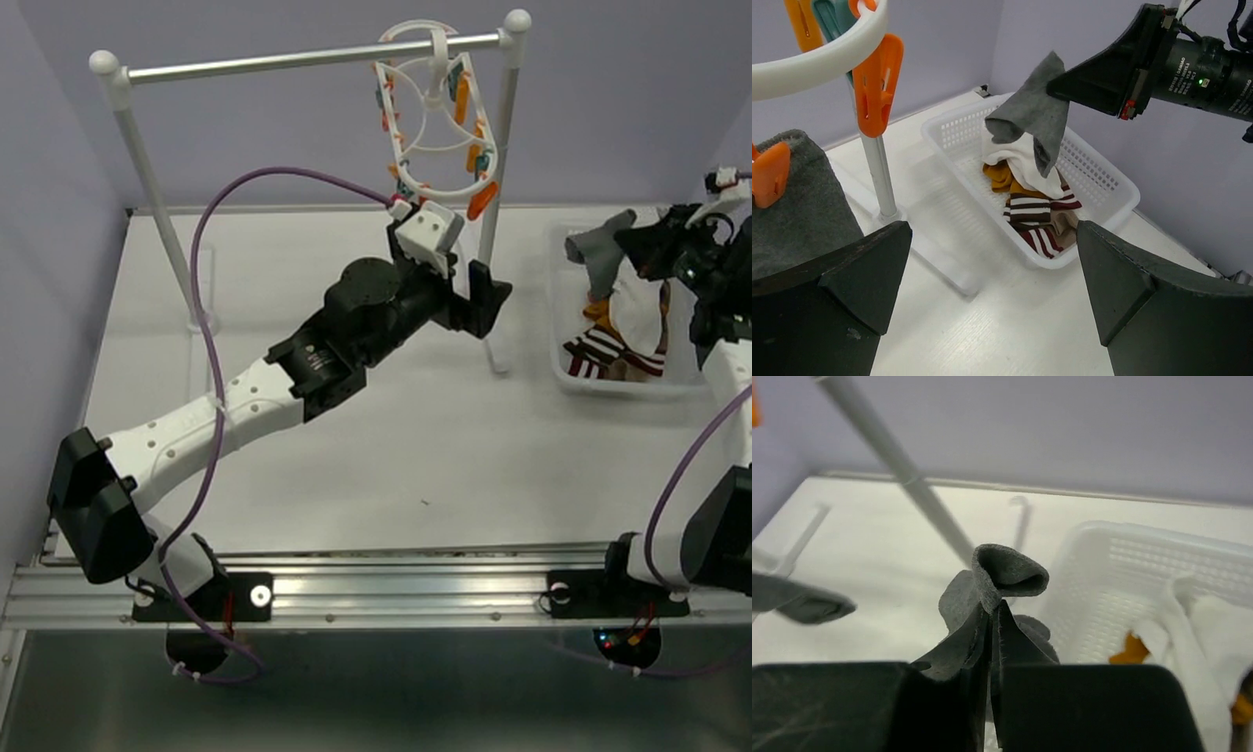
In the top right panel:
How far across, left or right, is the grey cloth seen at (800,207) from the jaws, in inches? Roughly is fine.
left 4 in
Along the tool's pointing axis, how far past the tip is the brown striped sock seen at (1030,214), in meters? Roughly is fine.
around 0.24 m
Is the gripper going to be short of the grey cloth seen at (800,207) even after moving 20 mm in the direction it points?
no
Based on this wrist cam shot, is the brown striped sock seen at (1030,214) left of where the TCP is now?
no
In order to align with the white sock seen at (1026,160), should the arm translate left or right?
right
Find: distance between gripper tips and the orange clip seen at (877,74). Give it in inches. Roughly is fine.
around 4 in
